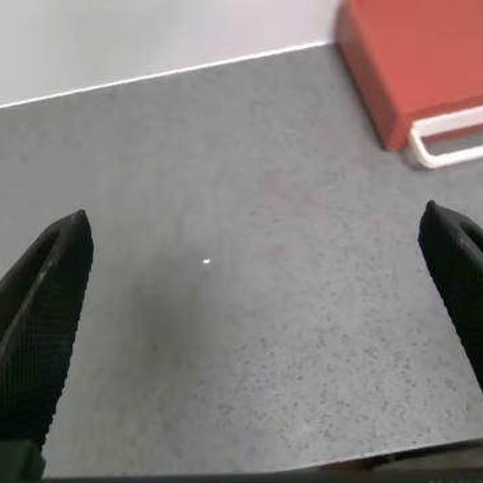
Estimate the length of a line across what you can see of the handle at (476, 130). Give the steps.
Actual span: about 5.9 cm
Endpoints: (471, 109), (482, 156)
Span in pixels = sqrt((482 - 471)^2 + (156 - 109)^2) = 48 px
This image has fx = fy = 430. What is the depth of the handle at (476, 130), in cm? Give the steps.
Distance = focal length * actual span / span in pixels = 430 * 5.9 / 48 = 52.9 cm
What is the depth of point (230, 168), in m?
0.583
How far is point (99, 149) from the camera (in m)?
0.620
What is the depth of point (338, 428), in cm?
43.6
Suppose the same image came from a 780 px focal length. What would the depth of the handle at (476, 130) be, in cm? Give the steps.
Distance = focal length * actual span / span in pixels = 780 * 5.9 / 48 = 95.9 cm
